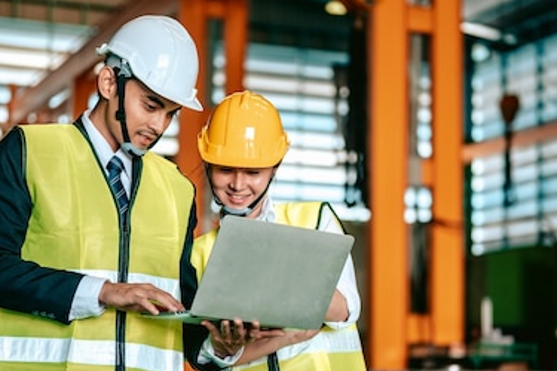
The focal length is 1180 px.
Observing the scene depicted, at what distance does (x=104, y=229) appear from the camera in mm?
2660

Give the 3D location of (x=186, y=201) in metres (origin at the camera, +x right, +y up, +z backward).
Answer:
(-0.22, -0.04, -2.87)

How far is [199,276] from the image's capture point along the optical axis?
3115 millimetres

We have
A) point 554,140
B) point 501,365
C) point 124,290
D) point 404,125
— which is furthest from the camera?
point 554,140

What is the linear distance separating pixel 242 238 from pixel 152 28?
0.59m

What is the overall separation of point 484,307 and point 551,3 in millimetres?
10759

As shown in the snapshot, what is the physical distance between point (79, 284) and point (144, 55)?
584 mm

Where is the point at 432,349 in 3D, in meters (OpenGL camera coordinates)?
(1.13, -1.20, -8.49)

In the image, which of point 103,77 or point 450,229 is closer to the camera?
point 103,77

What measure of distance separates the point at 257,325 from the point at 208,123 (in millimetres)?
804

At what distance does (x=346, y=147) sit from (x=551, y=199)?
42.2 ft

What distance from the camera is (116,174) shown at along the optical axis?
2756 millimetres

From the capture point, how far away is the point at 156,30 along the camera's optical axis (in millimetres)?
2841

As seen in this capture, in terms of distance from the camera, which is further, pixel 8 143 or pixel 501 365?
pixel 501 365

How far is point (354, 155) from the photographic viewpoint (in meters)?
9.04

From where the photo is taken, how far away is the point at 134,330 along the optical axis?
2.66 meters

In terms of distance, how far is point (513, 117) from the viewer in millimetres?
13578

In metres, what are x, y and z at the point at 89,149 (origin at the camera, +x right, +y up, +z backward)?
(-0.43, 0.08, -2.73)

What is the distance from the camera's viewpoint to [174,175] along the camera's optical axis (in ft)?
9.45

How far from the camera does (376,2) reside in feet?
28.8

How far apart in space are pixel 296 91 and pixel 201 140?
66.9 ft

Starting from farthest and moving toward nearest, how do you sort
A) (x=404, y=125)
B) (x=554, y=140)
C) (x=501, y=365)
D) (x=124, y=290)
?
(x=554, y=140) → (x=501, y=365) → (x=404, y=125) → (x=124, y=290)

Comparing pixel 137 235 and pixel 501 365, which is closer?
pixel 137 235
